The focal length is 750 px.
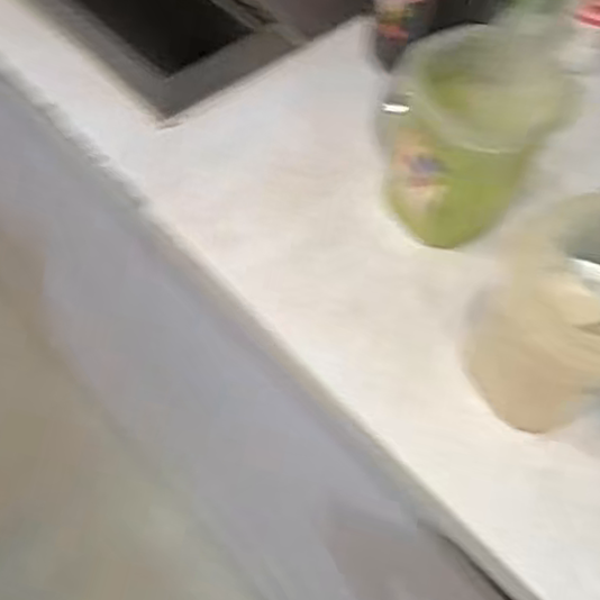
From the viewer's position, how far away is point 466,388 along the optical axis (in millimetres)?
669

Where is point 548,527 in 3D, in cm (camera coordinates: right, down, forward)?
(19.5, 18.3, 61.3)

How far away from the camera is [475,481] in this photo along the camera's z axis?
62.5cm

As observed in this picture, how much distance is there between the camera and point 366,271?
2.415 ft

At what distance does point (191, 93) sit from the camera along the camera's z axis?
861 mm

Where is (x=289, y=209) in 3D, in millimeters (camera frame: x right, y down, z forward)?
(-15, -89, 769)

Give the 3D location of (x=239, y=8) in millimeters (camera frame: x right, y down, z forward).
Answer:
(-79, -355, 943)

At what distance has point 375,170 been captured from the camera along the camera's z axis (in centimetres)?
79.9

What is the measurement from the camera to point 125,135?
79.9 cm

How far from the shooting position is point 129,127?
0.809 meters

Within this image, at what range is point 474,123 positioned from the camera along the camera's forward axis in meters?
0.702

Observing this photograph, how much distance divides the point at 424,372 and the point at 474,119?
0.755 ft

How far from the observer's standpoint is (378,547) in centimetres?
83.0
